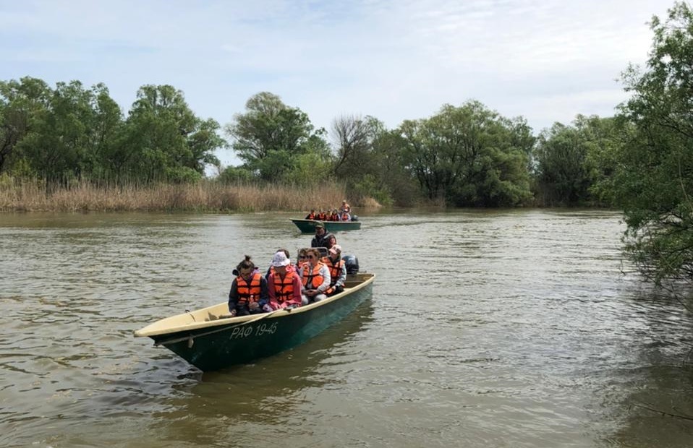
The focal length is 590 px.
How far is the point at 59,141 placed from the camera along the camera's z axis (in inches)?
2090

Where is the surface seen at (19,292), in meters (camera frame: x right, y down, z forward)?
(-6.80, 1.42, 12.21)

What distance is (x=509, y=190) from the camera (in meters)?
65.2

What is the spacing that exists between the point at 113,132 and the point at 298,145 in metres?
24.3

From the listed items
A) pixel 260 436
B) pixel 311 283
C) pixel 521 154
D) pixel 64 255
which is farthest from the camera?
pixel 521 154

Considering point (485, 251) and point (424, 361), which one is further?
point (485, 251)

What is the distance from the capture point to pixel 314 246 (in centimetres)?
1337

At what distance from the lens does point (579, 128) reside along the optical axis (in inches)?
2753

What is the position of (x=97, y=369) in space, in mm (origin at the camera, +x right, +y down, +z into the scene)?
(-3144, 1839, 7398)

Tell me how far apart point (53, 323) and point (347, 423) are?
19.7 feet

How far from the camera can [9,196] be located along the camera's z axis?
37906 mm

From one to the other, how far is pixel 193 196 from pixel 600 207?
44542 mm

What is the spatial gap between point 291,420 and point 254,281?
8.32 ft

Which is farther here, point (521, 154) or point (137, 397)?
point (521, 154)

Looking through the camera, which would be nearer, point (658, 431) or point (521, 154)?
point (658, 431)

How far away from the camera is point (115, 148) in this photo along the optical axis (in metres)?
55.5

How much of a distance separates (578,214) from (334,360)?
44142 millimetres

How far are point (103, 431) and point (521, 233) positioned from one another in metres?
25.5

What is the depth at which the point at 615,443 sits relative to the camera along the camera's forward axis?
5.55 metres

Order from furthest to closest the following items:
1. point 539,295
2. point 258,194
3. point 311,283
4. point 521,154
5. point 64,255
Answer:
point 521,154 → point 258,194 → point 64,255 → point 539,295 → point 311,283

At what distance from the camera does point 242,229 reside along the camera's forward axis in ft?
95.8

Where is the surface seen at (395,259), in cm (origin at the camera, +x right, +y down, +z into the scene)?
(154, 110, 1847)

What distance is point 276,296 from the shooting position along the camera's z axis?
8633 millimetres
